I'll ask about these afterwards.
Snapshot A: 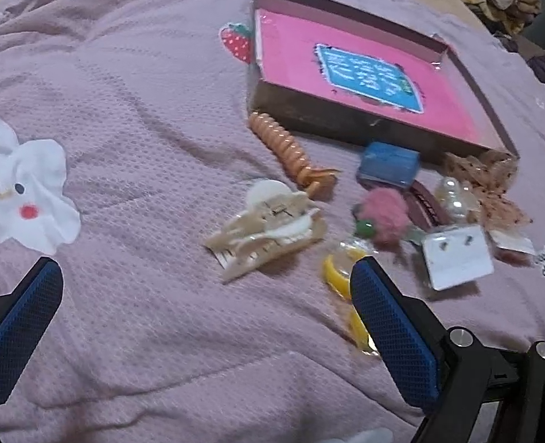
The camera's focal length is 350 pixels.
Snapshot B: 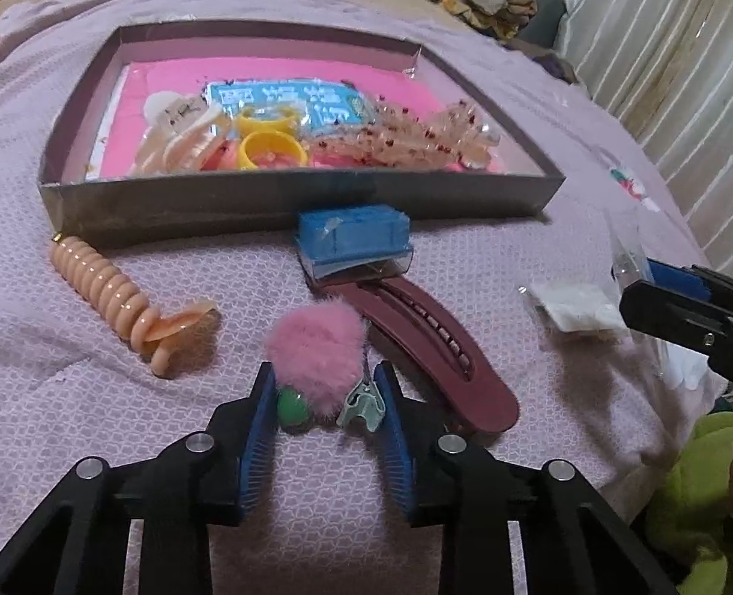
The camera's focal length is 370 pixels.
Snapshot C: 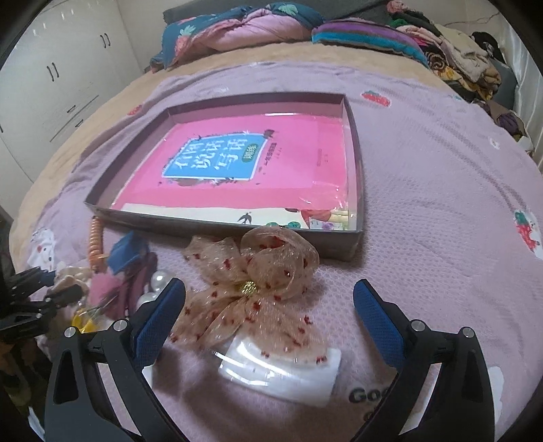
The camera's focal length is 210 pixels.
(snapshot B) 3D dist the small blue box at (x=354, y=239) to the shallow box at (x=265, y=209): 4.2 centimetres.
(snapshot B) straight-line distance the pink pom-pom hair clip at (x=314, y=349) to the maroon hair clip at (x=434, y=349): 4.8 centimetres.
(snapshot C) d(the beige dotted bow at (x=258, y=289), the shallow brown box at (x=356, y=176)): 11.6 centimetres.
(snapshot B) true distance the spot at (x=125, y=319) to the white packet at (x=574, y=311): 21.6 centimetres.
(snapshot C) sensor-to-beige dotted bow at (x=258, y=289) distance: 12.1 centimetres.
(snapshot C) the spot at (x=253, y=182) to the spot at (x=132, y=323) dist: 16.6 centimetres.
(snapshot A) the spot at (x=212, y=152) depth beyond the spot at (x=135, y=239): 3.8 centimetres.
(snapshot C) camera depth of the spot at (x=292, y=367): 10.2 centimetres.
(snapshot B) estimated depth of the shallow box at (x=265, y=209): 15.1 centimetres.
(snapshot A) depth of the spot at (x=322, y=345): 19.2 centimetres.
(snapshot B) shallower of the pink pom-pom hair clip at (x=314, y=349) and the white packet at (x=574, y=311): The pink pom-pom hair clip.
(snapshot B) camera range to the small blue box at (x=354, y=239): 14.5 centimetres.
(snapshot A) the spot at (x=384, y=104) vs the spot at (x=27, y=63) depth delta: 12.1 centimetres.
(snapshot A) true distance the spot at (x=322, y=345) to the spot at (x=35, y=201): 19.5 centimetres.
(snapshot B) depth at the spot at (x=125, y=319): 10.8 centimetres.
